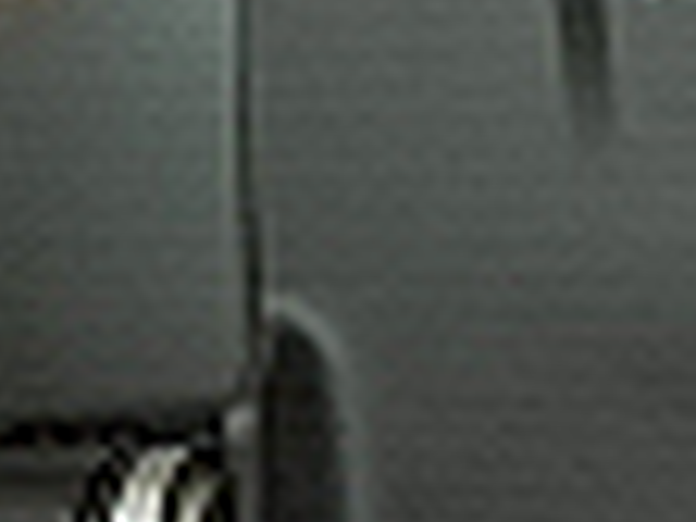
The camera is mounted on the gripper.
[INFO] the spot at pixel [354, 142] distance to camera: 17.7 inches
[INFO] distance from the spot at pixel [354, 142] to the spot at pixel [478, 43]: 2.3 inches
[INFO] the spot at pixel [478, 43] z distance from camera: 17.5 inches
